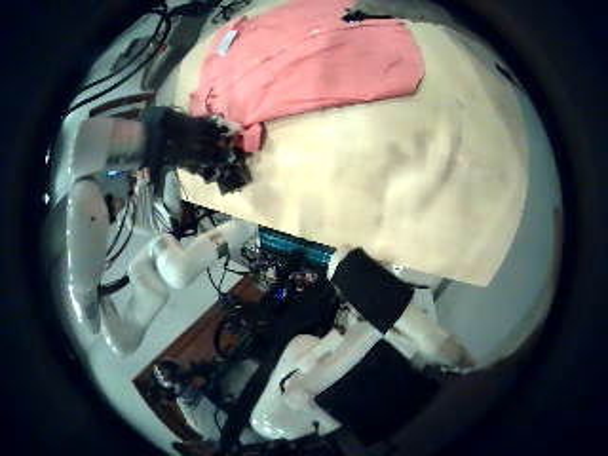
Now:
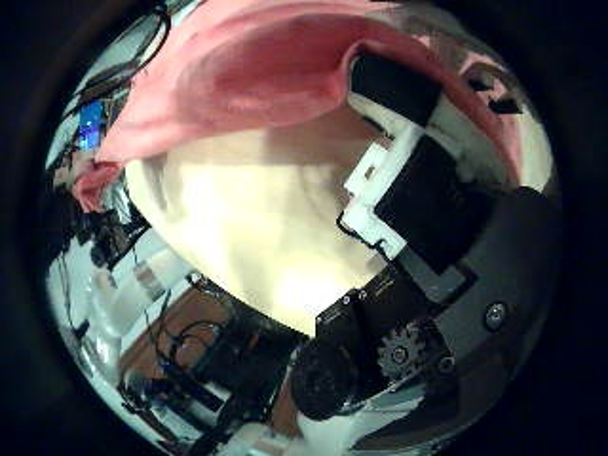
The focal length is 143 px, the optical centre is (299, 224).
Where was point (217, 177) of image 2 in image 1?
[291, 150]
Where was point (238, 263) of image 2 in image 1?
[299, 196]
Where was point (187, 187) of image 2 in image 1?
[268, 160]
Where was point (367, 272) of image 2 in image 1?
[364, 174]
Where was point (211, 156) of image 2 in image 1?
[287, 141]
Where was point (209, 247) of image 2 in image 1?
[279, 195]
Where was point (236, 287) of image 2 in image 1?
[295, 222]
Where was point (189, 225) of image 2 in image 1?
[264, 185]
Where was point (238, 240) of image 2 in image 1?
[301, 180]
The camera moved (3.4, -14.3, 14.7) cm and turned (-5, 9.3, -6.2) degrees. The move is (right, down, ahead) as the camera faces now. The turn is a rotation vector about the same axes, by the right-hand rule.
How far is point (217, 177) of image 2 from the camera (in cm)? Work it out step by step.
Match in image 1: (291, 150)
Lens distortion: too large to triangulate
Depth by eye ≈ 12.3 cm
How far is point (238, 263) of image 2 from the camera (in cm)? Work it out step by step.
Match in image 1: (299, 196)
Lens distortion: small
With the camera's turn undone = (299, 196) rotated by (5, -9.3, 6.2) degrees = (279, 181)
Disparity in y = 181 − 263 = -82 px
Pixels from centre = 181 − 224 = -43 px
Depth = (focal length × move down − pixels from centre × move ahead) / disparity = (143 × (-14.3) − (-43) × 14.7) / (-82) = (-2044.9 − (-632.1)) / (-82) = -1412.8 / (-82) = 17.2 cm
